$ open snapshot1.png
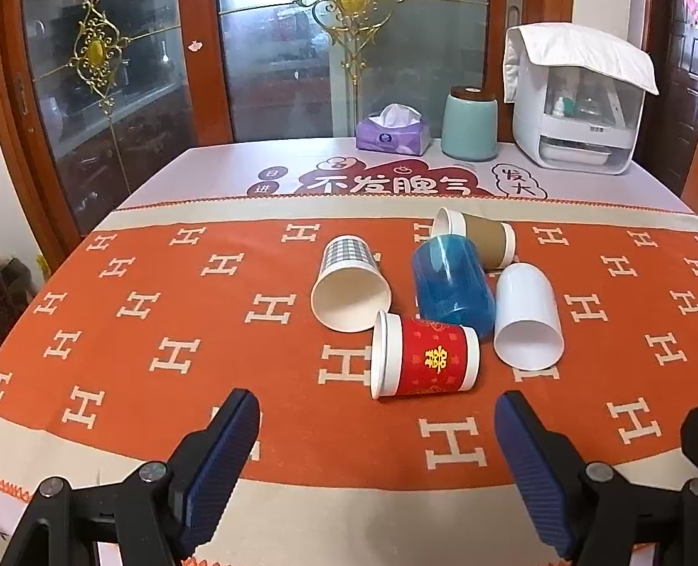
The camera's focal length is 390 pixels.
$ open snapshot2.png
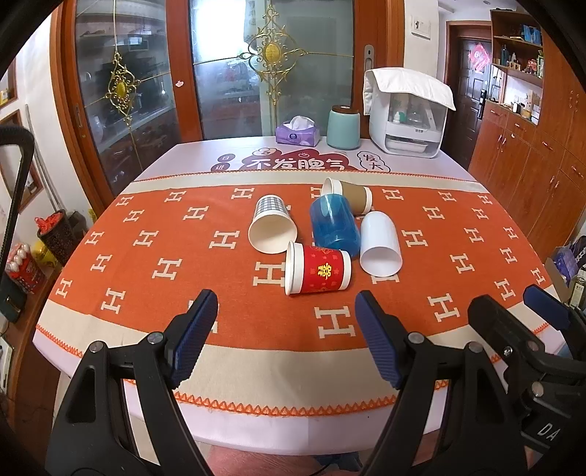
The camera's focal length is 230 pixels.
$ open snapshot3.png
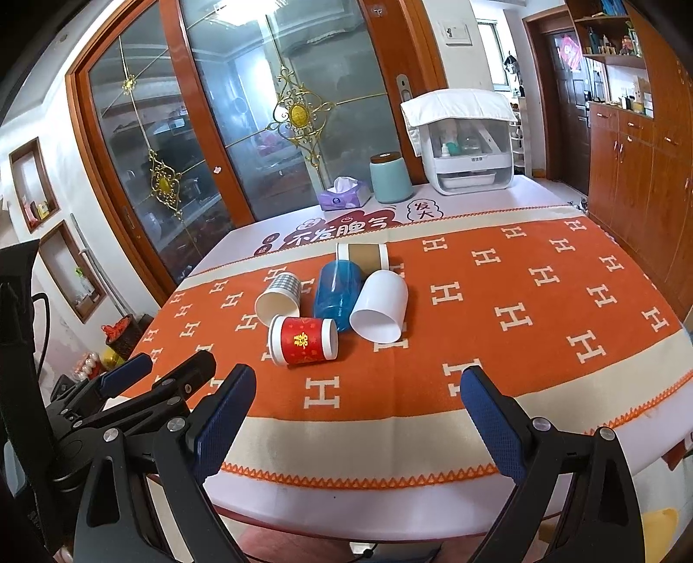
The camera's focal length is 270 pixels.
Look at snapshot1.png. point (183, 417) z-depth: 30.7 cm
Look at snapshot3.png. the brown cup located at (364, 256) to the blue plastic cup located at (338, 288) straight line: 8.7 cm
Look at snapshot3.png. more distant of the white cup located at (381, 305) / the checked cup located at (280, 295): the checked cup
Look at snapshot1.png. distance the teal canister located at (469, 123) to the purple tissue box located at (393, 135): 15.1 cm
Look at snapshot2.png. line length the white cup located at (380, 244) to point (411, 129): 54.6 cm
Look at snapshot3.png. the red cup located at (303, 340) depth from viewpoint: 32.3 cm
